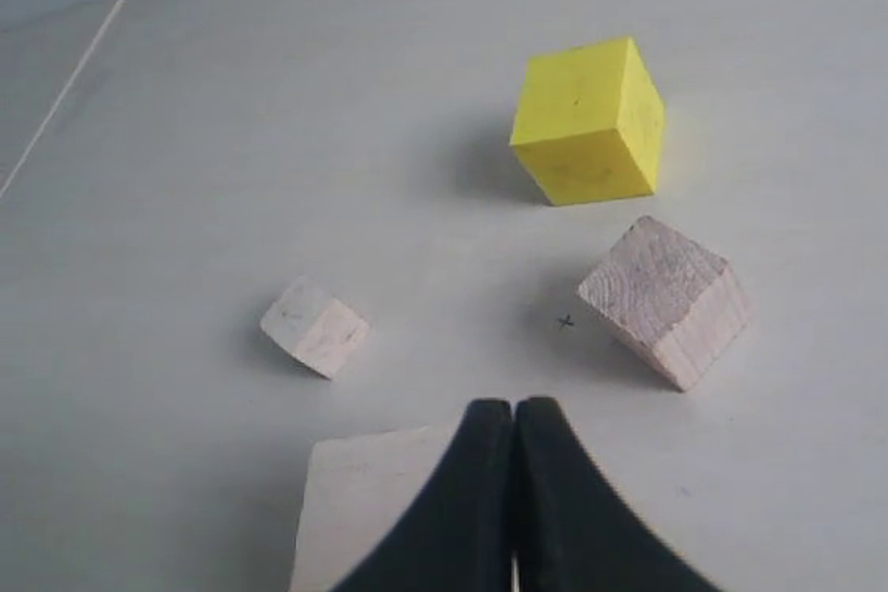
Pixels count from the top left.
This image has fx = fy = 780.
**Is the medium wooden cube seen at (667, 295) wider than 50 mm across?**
Yes.

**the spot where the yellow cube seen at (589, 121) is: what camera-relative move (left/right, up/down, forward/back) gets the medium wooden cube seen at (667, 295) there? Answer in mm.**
26 left; 82 up; 58 forward

